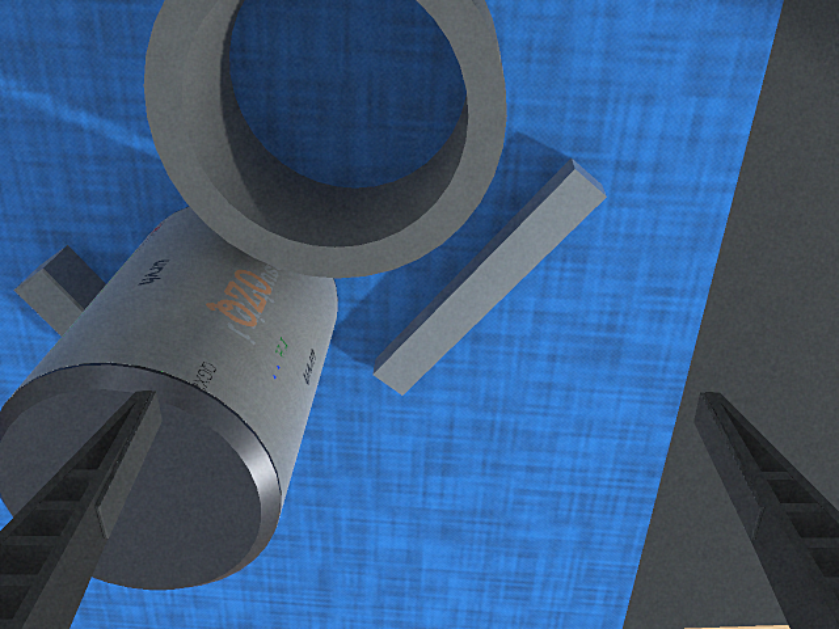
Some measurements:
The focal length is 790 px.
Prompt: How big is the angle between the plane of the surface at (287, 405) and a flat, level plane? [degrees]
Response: 90

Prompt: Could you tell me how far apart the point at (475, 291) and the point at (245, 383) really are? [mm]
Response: 102

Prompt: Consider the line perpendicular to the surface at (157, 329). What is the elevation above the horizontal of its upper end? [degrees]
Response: 0

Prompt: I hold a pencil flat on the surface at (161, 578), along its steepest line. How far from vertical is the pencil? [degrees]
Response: 90

